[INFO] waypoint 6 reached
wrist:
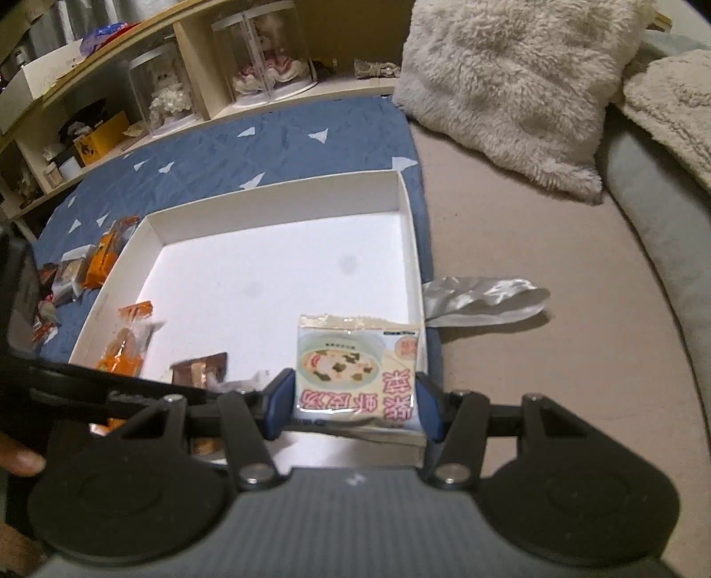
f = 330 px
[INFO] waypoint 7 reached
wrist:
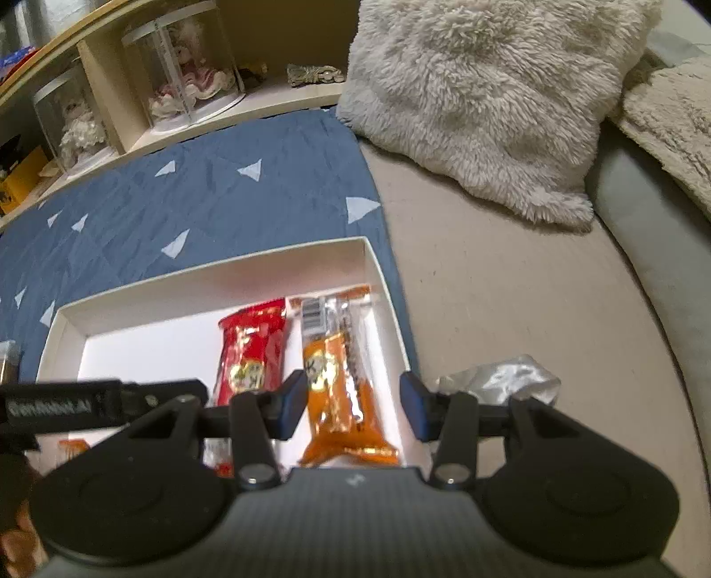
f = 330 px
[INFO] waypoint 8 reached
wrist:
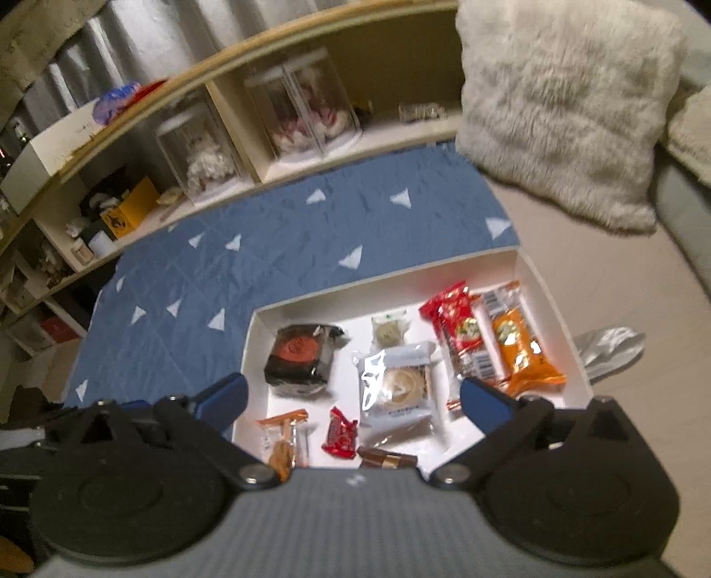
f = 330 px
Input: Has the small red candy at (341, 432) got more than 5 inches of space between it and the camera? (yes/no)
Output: Yes.
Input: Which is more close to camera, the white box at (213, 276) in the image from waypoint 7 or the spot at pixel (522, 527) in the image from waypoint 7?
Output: The spot at pixel (522, 527) in the image from waypoint 7.
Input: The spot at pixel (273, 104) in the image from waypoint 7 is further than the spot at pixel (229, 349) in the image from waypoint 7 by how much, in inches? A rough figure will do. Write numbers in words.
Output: Nine inches.
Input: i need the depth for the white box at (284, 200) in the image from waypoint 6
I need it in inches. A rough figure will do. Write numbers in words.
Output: Thirteen inches.
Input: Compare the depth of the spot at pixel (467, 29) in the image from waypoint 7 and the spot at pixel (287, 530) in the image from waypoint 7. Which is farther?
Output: The spot at pixel (467, 29) in the image from waypoint 7.
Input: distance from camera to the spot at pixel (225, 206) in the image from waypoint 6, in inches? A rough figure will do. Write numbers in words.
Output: Fourteen inches.
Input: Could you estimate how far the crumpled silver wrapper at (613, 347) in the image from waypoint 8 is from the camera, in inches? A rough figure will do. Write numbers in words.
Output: Eleven inches.
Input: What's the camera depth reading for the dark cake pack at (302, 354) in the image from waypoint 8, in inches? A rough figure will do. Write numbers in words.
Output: Fourteen inches.
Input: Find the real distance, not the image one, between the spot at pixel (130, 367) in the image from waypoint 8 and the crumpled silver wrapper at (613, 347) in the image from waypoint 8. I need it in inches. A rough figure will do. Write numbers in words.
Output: Twenty-six inches.
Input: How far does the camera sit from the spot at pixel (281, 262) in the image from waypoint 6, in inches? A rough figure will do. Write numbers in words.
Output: Thirteen inches.
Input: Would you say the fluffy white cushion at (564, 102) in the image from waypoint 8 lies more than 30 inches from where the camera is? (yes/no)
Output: No.
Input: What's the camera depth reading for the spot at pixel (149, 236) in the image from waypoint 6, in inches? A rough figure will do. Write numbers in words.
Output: Fourteen inches.
